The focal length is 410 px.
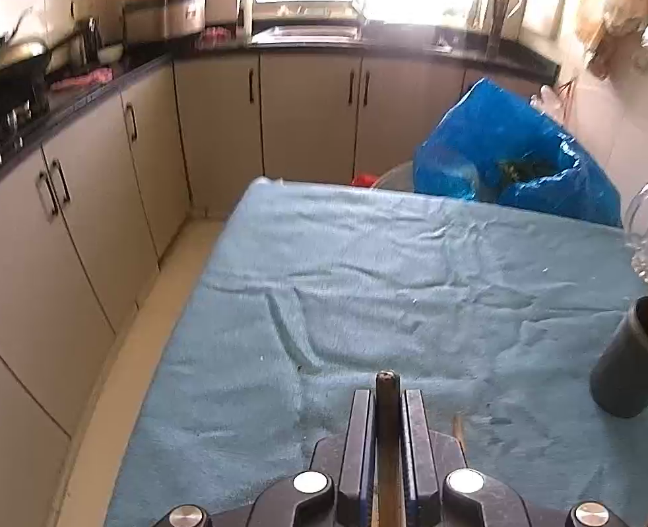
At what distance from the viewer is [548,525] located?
0.191ft

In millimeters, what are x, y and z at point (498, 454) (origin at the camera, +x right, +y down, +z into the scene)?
(143, 160, 289)

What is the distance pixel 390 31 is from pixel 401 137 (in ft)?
1.466

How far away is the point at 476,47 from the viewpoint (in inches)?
58.66

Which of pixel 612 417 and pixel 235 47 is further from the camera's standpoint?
pixel 235 47

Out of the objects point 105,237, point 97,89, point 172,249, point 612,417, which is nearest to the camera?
point 612,417

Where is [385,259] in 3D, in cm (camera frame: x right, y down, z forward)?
(7.4, -0.5, 48.2)

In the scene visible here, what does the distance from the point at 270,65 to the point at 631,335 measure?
4.692ft

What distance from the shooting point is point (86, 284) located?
1071 mm

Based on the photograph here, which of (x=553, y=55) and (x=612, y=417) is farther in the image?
(x=553, y=55)

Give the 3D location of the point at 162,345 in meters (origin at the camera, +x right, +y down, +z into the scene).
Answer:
(-0.560, 0.267, 1.292)

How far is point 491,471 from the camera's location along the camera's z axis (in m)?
0.277

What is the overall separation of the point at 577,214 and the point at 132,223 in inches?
52.44

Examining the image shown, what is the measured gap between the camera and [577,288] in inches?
17.61

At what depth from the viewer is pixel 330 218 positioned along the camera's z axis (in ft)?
1.797

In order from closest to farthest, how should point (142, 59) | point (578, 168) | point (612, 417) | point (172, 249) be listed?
point (612, 417), point (578, 168), point (142, 59), point (172, 249)

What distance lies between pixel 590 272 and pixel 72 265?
47.36 inches

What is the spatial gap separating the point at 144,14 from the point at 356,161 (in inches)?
41.67

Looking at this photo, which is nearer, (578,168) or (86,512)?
(578,168)

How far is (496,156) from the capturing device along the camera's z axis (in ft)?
2.669

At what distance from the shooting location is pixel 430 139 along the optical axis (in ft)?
2.423

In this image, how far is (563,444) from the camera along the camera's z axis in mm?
288

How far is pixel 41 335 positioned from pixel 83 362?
21.9cm
